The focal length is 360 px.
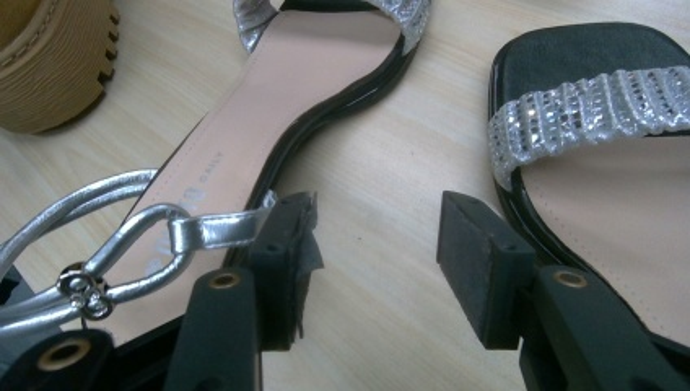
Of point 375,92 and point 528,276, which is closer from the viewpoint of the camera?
point 528,276

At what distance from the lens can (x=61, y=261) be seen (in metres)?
0.198

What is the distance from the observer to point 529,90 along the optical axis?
143 millimetres

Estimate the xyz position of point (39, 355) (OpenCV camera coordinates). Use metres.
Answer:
(-0.045, 0.024, 0.053)

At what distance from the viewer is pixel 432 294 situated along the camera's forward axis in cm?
14.6

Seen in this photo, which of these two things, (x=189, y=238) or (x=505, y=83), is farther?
(x=505, y=83)

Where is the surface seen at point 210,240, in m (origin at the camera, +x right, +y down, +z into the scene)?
(-0.033, 0.011, 0.088)

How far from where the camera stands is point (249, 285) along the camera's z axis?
66 mm

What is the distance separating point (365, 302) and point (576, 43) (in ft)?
0.462

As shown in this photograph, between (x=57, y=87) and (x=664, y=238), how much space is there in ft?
1.023

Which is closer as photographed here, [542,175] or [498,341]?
[498,341]

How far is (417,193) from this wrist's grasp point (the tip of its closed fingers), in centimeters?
5.6

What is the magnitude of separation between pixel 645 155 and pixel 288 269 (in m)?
0.157

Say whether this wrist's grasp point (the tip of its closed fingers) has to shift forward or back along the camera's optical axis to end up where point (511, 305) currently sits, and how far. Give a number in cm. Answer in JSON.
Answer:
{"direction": "back", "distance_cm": 3.9}

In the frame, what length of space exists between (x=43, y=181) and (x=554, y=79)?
29.0 cm

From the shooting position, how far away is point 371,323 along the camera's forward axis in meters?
0.148

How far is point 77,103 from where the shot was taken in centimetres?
22.1

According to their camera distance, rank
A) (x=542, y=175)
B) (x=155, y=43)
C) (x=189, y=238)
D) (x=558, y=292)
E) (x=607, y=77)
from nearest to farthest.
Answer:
1. (x=558, y=292)
2. (x=189, y=238)
3. (x=607, y=77)
4. (x=542, y=175)
5. (x=155, y=43)

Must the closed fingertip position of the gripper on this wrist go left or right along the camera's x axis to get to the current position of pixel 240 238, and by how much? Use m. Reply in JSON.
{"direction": "left", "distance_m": 0.035}

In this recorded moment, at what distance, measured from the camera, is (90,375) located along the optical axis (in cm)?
4.9

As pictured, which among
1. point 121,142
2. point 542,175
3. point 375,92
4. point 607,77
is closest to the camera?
point 607,77

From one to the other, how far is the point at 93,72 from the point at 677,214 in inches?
12.35

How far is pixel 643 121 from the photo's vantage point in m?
0.107

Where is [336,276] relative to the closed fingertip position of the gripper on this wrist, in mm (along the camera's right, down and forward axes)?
(-13, 29, 46)

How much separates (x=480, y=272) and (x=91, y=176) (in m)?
0.231

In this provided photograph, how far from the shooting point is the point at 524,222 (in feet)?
0.453

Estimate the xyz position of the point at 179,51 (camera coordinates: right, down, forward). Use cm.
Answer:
(-10.9, -9.6, 23.4)
